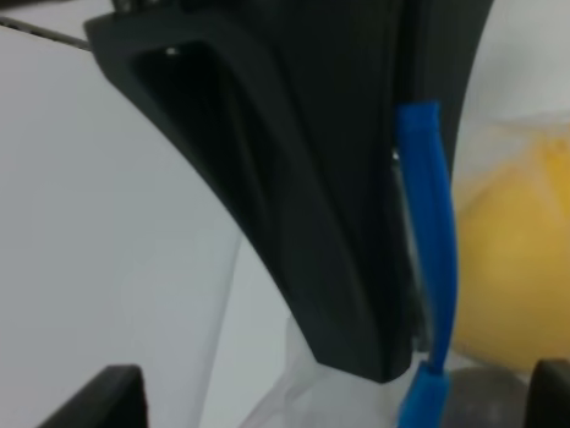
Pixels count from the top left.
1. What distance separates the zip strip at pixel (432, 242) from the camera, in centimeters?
Around 11.7 centimeters.
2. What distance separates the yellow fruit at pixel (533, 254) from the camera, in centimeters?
Around 22.5 centimeters.
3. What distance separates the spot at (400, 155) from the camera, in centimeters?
Around 11.5 centimeters.
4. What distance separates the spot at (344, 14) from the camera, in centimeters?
Around 10.0 centimeters.
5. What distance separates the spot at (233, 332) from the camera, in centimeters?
Around 50.9 centimeters.
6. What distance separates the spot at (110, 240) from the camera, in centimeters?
Around 48.3 centimeters.
